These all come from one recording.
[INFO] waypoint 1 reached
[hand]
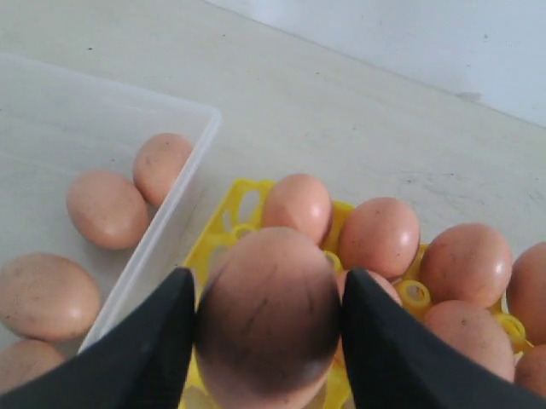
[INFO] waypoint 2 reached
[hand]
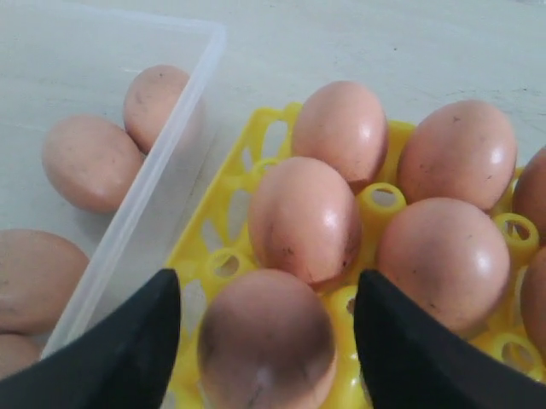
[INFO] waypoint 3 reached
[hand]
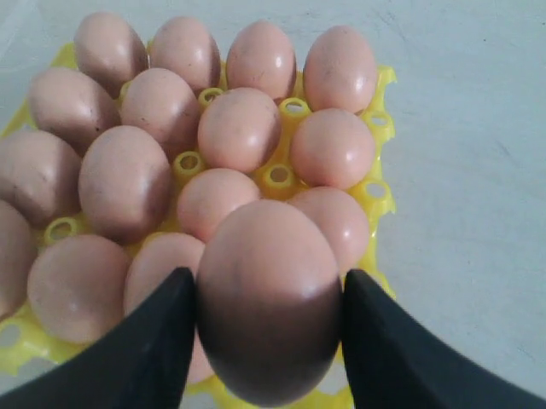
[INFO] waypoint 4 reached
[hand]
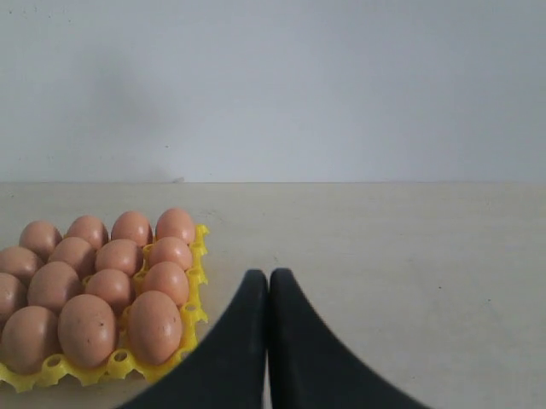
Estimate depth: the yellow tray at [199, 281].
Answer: Roughly 40.1 cm from the viewpoint.
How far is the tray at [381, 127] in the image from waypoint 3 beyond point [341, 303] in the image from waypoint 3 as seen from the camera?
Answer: Just about 11.7 cm.
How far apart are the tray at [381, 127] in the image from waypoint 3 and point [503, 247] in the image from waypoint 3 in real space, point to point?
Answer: Somewhere around 9.6 cm.
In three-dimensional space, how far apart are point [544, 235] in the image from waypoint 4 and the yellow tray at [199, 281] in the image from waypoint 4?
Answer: The distance is about 42.5 cm.
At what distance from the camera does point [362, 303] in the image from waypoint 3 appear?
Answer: Around 9.8 cm.
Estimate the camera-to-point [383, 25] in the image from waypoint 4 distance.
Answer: Approximately 57.3 cm.
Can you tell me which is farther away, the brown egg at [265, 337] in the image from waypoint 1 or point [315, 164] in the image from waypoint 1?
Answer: Probably point [315, 164] in the image from waypoint 1.
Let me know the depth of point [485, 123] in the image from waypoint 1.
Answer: Roughly 40.0 cm.
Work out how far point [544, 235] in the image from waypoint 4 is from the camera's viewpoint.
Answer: Approximately 52.4 cm.
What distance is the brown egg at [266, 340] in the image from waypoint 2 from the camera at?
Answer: Roughly 10.7 cm from the viewpoint.
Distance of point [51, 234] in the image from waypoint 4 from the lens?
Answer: Depth: 45.2 cm.
